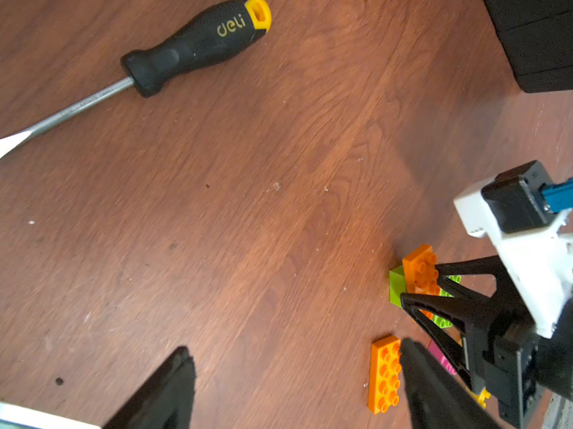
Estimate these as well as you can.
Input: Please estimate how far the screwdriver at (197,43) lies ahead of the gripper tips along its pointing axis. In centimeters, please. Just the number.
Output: 11.1
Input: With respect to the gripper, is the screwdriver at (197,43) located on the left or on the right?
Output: left
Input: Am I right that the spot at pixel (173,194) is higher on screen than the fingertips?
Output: yes
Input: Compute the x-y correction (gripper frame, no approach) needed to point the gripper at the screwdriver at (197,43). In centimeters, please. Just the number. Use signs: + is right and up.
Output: -5.7, 8.2
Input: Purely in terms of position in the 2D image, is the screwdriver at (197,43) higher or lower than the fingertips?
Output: higher
